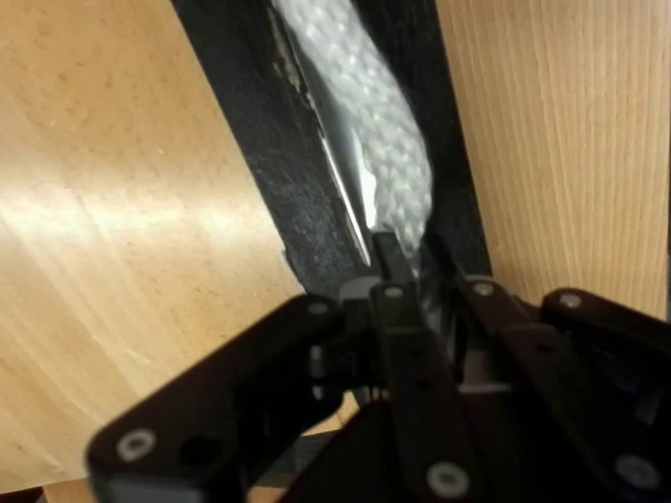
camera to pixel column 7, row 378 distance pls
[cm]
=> 30.1
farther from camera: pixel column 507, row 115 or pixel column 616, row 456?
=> pixel column 507, row 115
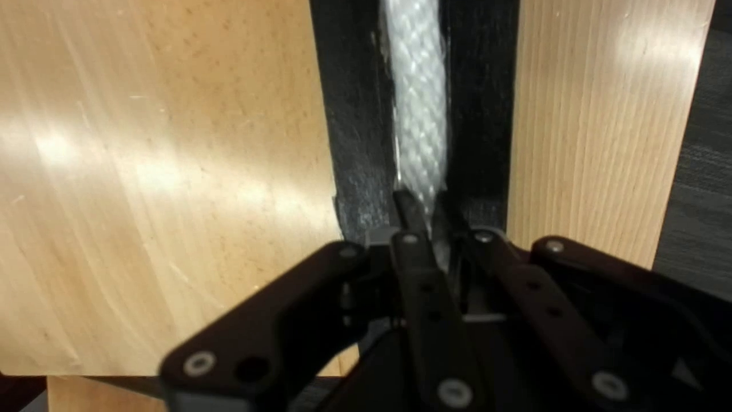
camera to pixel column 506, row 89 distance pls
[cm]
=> 14.5
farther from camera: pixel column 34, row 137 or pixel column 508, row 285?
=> pixel column 34, row 137
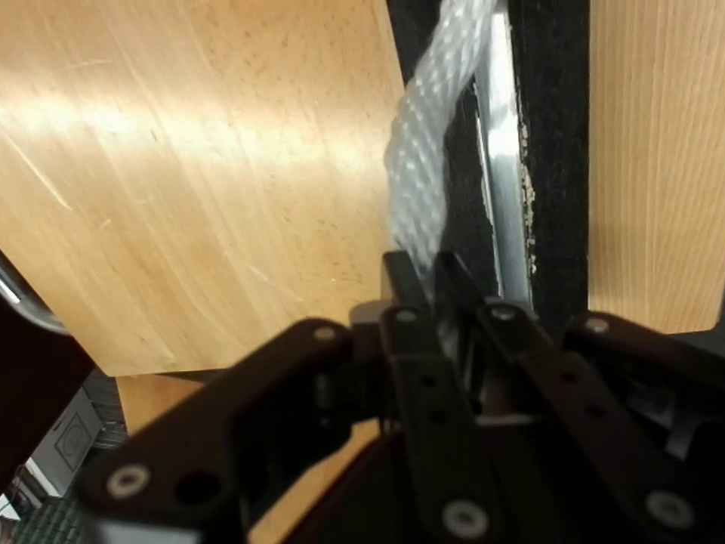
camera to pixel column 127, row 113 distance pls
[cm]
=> 29.6
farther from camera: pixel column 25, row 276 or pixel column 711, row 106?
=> pixel column 25, row 276
